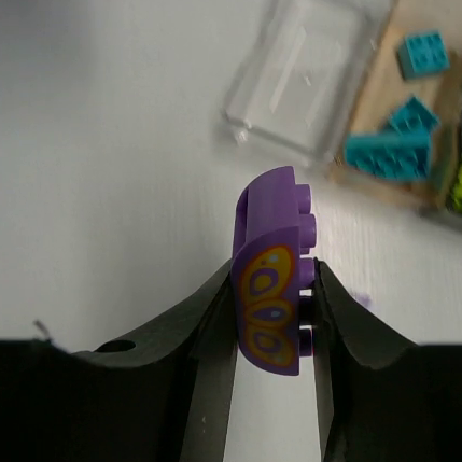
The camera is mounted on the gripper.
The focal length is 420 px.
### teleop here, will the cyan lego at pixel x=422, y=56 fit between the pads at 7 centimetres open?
yes

